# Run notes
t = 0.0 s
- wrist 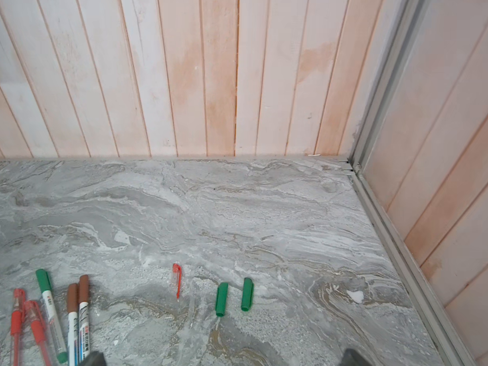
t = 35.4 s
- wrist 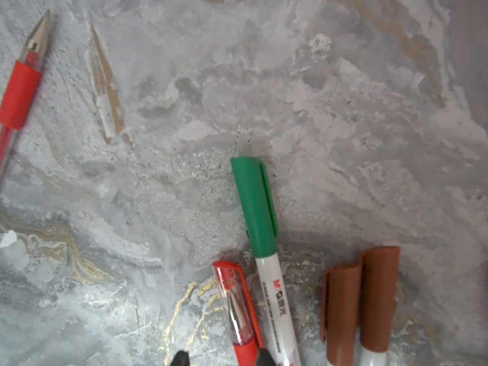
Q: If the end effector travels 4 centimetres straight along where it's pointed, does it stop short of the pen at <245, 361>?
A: no
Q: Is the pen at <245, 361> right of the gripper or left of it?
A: right
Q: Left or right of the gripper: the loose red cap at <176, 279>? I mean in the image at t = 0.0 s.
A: left
